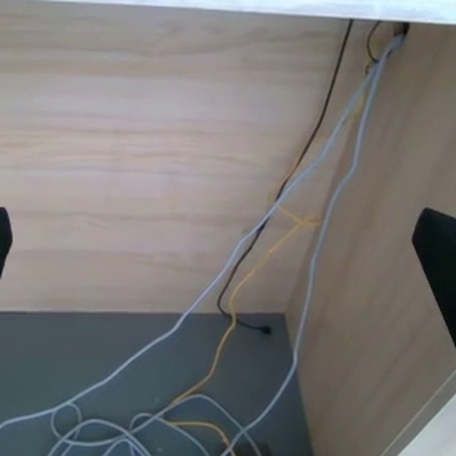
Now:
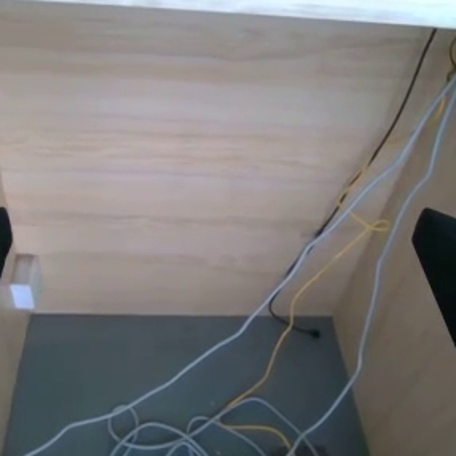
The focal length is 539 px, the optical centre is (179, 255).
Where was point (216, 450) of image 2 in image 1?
[156, 446]
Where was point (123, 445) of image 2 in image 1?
[64, 442]
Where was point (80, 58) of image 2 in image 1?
out of view
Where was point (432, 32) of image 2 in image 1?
[350, 24]
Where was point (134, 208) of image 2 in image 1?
[72, 204]
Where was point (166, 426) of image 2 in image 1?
[108, 423]
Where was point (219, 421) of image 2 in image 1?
[162, 418]
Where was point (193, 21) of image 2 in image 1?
[109, 16]
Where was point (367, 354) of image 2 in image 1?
[310, 351]
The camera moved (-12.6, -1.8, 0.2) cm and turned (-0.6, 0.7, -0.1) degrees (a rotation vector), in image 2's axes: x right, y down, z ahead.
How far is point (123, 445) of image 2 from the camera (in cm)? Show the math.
Same point in image 1: (64, 442)
Lens distortion: small
Without the rotation = (64, 442) rotated by (0.6, -0.7, 0.1) degrees = (57, 436)
Shift in x = 57 - 123 = -66 px
Pixels from centre = 57 - 179 = -122 px
Depth = (focal length * move right - pixels from centre * move ahead) / shift = (539 * (-12.6) - (-122) * 0.2) / (-66) = (-6791.4 - (-24.4)) / (-66) = -6767 / (-66) = 102.5 cm
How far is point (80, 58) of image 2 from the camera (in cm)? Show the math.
Same point in image 1: out of view, so can't triangulate
Estimated depth ≈ 75.5 cm
